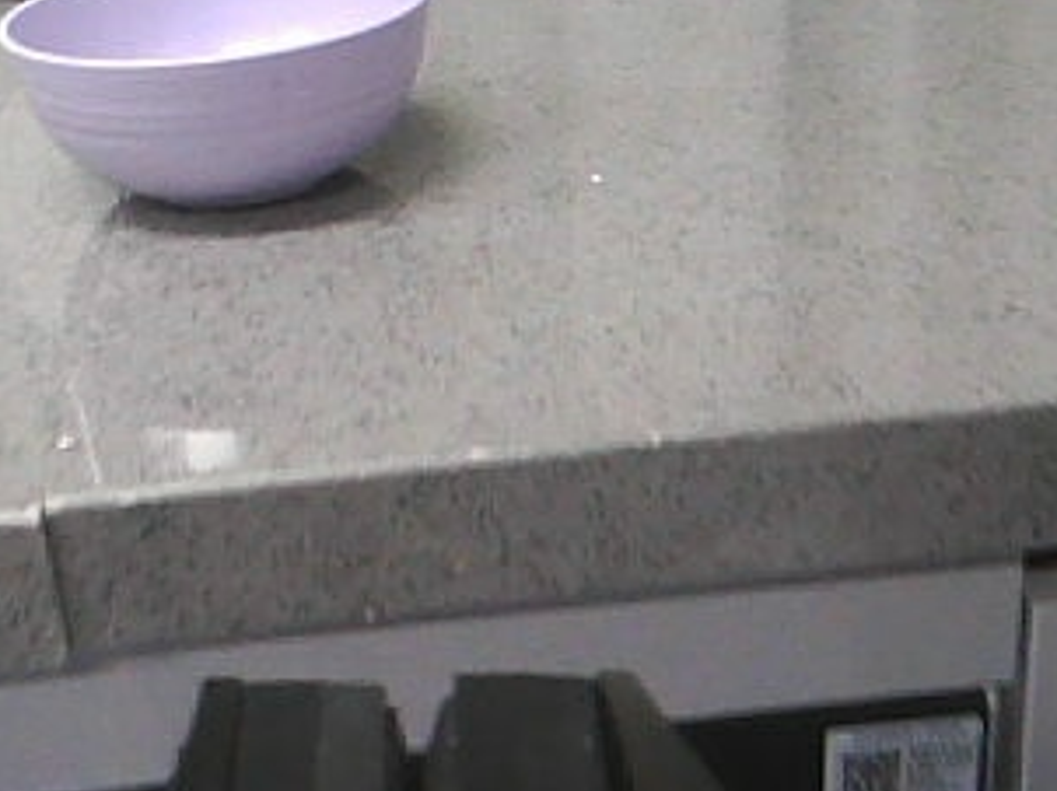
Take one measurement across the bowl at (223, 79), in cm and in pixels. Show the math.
Real span: about 11.5 cm
Endpoints: (29, 99), (419, 60)
Span in pixels = sqrt((419 - 29)^2 + (99 - 60)^2) = 392 px
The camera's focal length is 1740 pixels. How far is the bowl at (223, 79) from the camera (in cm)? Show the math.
Distance from the camera = focal length * real span / span in pixels = 1740 * 11.5 / 392 = 51.0 cm
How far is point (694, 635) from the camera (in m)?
0.413
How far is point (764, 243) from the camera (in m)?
0.479
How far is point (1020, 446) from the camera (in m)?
0.390
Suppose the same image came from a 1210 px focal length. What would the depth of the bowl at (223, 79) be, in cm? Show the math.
Distance from the camera = focal length * real span / span in pixels = 1210 * 11.5 / 392 = 35.5 cm
